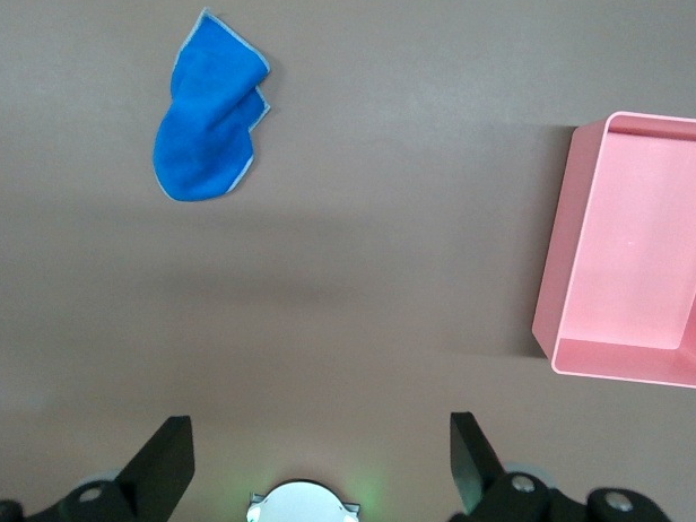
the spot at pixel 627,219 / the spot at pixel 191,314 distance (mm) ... 646
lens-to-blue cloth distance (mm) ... 552
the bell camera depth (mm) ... not found
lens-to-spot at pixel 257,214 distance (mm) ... 629
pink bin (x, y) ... 553,271
